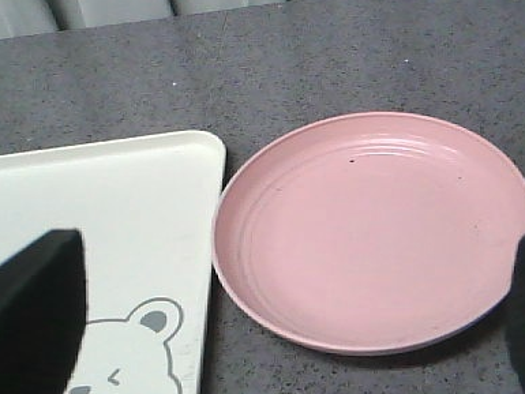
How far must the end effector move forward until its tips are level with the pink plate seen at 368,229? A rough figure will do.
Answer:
28 centimeters.
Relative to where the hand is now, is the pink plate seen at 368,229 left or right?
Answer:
Right.
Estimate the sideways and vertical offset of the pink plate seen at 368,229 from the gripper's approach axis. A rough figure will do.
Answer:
4 centimeters right / 16 centimeters down.
